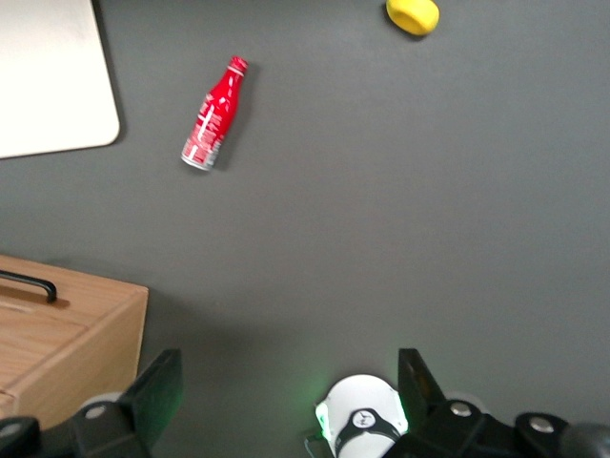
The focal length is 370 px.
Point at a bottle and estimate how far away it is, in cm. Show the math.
Location: (200, 152)
Endpoints: (194, 166), (240, 57)
Size in the image = √((240 − 194)² + (166 − 57)²) = 118 px
Real size ≈ 18.9 cm
Depth = focal length × real size / size in the image = 370 × 18.9 / 118 = 59.3 cm
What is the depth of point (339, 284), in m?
0.697
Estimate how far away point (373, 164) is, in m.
0.650
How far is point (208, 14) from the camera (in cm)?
59.8
